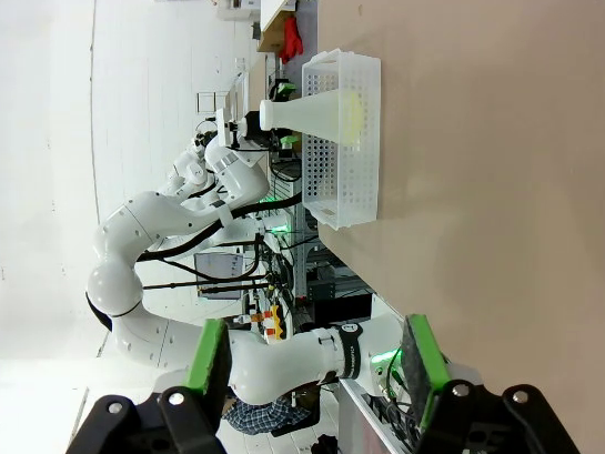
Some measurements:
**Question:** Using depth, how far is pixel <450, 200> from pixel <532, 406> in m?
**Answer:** Approximately 0.40 meters.

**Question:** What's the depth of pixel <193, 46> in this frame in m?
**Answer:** 4.02 meters or so.

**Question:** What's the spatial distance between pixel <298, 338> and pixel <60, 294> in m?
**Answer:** That's roughly 4.43 meters.

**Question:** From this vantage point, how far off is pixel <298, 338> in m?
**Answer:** Approximately 0.83 meters.

